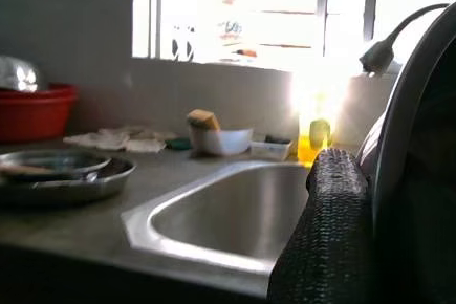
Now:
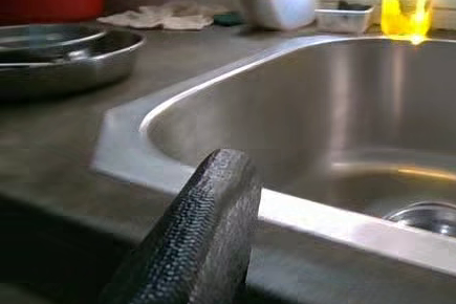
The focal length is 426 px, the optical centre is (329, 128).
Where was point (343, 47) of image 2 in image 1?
[271, 171]
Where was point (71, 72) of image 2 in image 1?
[89, 189]
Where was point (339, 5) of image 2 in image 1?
[266, 139]
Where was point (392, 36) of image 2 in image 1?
[305, 162]
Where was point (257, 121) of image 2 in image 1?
[208, 223]
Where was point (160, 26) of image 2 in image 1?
[124, 148]
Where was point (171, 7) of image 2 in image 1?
[127, 131]
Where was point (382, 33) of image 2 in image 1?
[297, 160]
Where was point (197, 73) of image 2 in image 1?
[171, 189]
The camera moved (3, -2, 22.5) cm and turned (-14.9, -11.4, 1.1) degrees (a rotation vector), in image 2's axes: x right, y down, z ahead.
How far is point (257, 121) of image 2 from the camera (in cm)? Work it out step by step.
In image 1: (208, 223)
Lens distortion: small
Without the rotation = (208, 223) rotated by (14.9, 11.4, -1.1) degrees = (299, 110)
Disparity in x = 299 - 257 = 42 px
Pixels from centre = 299 - 329 = -30 px
Depth = (focal length * move right - pixels from centre * move ahead) / disparity = (426 * 3 - (-30) * 22.5) / 42 = (1278 - (-675)) / 42 = 1953 / 42 = 46.5 cm
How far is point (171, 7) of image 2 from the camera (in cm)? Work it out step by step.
In image 1: (127, 131)
Lens distortion: small
Without the rotation = (127, 131) rotated by (14.9, 11.4, -1.1) degrees = (218, 24)
Disparity in x = 218 - 171 = 47 px
Pixels from centre = 218 - 329 = -111 px
Depth = (focal length * move right - pixels from centre * move ahead) / disparity = (426 * 3 - (-111) * 22.5) / 47 = (1278 - (-2497.5)) / 47 = 3775.5 / 47 = 80.3 cm
